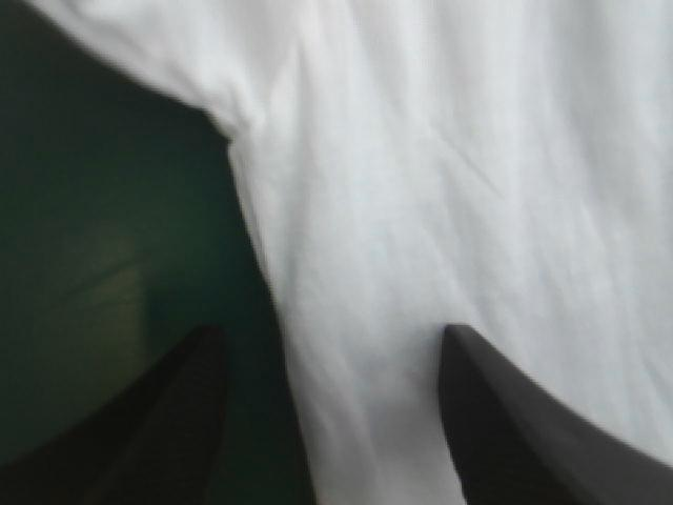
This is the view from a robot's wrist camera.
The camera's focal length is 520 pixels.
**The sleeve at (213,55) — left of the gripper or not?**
yes

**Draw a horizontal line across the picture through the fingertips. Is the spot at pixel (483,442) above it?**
no

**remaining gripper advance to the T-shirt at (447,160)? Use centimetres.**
0.6 centimetres

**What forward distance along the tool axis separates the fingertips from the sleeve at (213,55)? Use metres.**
0.010 metres

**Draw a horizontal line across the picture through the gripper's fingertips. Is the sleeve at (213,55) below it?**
no

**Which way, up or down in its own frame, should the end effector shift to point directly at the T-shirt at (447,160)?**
up

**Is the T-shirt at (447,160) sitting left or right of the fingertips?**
right

